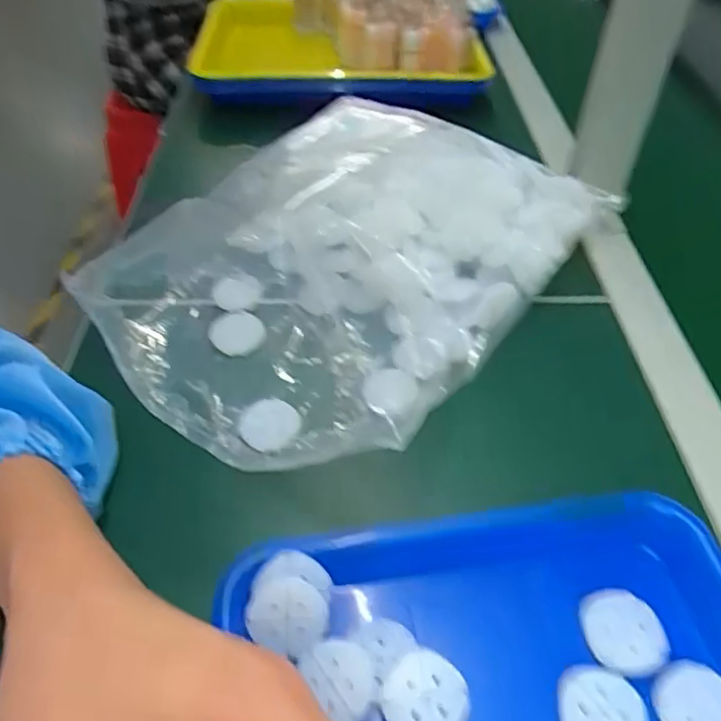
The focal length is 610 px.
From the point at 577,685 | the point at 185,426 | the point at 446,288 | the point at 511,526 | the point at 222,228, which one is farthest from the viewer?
the point at 222,228

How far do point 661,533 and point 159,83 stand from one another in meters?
1.25

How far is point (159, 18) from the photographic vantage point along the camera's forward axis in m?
1.17

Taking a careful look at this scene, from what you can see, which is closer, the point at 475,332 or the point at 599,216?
the point at 475,332

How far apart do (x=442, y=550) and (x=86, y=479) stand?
7.35 inches

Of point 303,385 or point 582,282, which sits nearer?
point 303,385

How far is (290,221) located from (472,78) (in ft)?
1.29

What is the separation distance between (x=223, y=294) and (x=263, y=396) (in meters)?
0.11

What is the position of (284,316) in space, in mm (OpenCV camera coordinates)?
(-59, -34, 471)

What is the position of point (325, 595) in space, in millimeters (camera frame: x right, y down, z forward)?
(-17, 114, 296)

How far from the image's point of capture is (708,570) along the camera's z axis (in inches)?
11.80

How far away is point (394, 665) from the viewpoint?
0.888ft

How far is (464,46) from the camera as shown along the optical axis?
773 millimetres

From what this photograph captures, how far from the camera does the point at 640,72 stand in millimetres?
511

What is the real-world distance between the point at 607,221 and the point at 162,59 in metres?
1.01

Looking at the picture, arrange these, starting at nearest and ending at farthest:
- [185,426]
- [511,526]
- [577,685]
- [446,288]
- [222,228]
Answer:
1. [577,685]
2. [511,526]
3. [185,426]
4. [446,288]
5. [222,228]

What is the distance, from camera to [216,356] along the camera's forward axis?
441 millimetres

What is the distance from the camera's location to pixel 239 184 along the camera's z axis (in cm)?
51.4

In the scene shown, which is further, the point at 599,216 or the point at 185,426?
the point at 599,216

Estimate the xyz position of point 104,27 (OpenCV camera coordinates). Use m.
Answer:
(-0.512, -0.666, 1.231)

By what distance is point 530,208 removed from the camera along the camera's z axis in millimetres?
467

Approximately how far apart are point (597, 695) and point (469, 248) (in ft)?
0.99

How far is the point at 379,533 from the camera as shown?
30.6 cm
